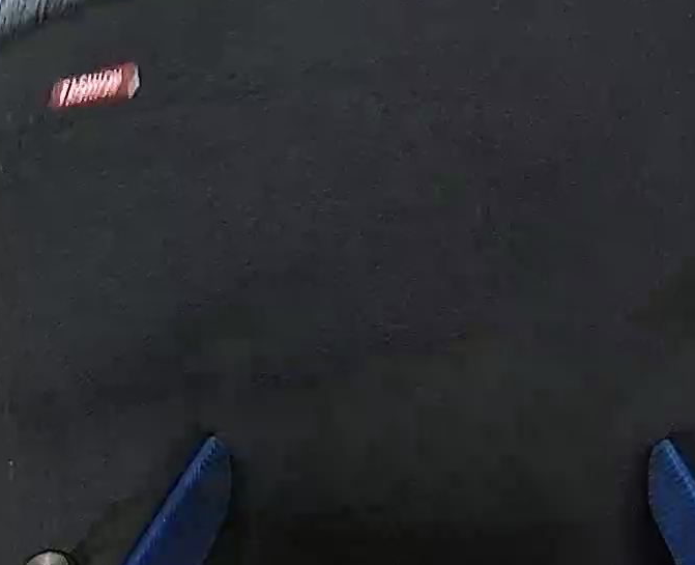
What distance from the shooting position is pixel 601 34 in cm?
11.2

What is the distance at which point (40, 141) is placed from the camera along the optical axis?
0.440 feet

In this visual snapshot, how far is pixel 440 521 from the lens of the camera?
10.5cm

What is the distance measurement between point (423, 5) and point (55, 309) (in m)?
0.098

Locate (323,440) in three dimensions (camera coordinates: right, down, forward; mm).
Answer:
(-5, 28, 112)

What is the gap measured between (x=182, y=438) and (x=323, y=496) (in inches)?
1.13

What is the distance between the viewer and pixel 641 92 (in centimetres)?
10.9

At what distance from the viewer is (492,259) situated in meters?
0.111

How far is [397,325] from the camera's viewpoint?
0.113 metres

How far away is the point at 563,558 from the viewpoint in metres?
0.099

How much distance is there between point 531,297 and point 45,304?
3.93 inches

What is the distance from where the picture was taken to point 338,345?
114mm

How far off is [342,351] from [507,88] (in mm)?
58

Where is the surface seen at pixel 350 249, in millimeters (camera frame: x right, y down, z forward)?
(1, -6, 116)
